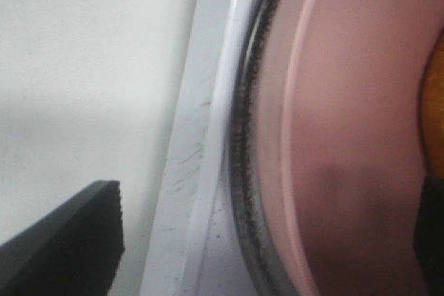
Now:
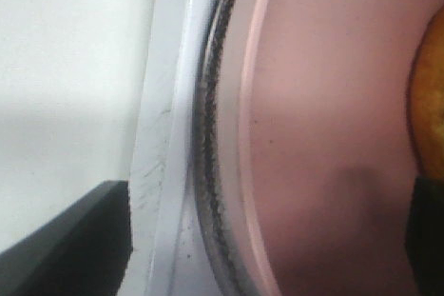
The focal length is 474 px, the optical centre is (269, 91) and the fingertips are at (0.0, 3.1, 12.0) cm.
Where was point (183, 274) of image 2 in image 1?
[214, 251]
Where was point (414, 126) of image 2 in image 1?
[423, 126]
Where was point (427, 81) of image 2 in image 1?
[438, 84]
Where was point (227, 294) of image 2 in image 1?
[254, 270]
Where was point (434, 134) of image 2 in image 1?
[442, 133]
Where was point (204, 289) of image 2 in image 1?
[233, 266]
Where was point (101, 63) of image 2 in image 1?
[142, 59]
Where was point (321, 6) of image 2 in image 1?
[348, 13]
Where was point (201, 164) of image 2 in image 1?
[236, 151]
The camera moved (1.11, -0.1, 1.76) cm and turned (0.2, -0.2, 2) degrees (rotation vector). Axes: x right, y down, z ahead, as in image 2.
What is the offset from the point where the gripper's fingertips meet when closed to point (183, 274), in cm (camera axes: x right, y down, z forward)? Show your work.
Same point in image 1: (214, 251)
Lens distortion: small
With the camera's turn undone = (214, 251) rotated by (-0.2, 0.2, -2) degrees = (221, 255)
Disparity in x = 221 - 183 = 38 px
Pixels from centre = 221 - 269 = -48 px
Depth = (focal length * move right - pixels from centre * move ahead) / disparity = (474 * 1.11 - (-48) * 1.76) / 38 = (526.14 - (-84.48)) / 38 = 610.62 / 38 = 16.1 cm
Right of the camera = (x - centre x) * depth / focal length = (183 - 269) * 16.1 / 474 = -2.9 cm
Down from the camera = (y - centre y) * depth / focal length = (274 - 91) * 16.1 / 474 = 6.2 cm
Offset = (right, down, depth) - fingertips = (-2.9, 6.2, 16.1) - (0.0, 3.1, 12.0) = (-2.9, 3.1, 4.1) cm
Would closing now pinch that exact spot? no
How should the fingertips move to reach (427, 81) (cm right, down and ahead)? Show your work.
Same point in image 1: (438, 84)
Lens distortion: small
With the camera's turn undone = (438, 84) rotated by (-0.2, 0.2, -2) degrees = (440, 80)
Disparity in x = 440 - 427 = 13 px
Pixels from centre = 440 - 269 = 171 px
Depth = (focal length * move right - pixels from centre * move ahead) / disparity = (474 * 1.11 - 171 * 1.76) / 13 = (526.14 - 300.96) / 13 = 225.18 / 13 = 17.3 cm
Right of the camera = (x - centre x) * depth / focal length = (427 - 269) * 17.3 / 474 = 5.8 cm
Down from the camera = (y - centre y) * depth / focal length = (81 - 91) * 17.3 / 474 = -0.4 cm
Offset = (right, down, depth) - fingertips = (5.8, -0.4, 17.3) - (0.0, 3.1, 12.0) = (5.8, -3.5, 5.3) cm
Would closing now pinch that exact spot? no
